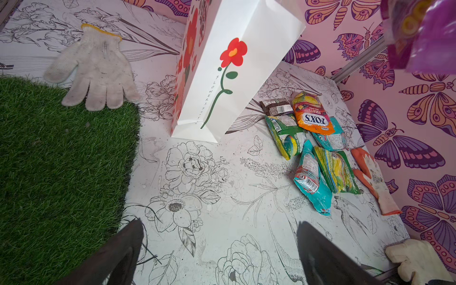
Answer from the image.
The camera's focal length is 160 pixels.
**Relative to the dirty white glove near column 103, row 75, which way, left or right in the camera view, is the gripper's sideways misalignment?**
right

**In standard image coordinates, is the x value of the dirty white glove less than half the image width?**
yes

